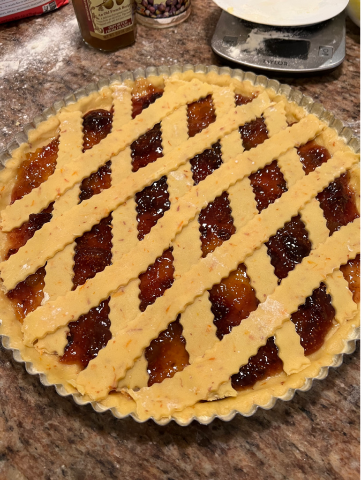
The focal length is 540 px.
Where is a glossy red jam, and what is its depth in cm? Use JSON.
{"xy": [314, 319], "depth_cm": 37.5}
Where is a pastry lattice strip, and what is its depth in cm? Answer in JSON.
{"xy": [171, 231], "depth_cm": 39.4}
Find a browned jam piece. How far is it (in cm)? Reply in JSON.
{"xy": [232, 301], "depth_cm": 37.5}
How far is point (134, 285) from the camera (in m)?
0.376
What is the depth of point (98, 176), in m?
0.428
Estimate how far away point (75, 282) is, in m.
0.382
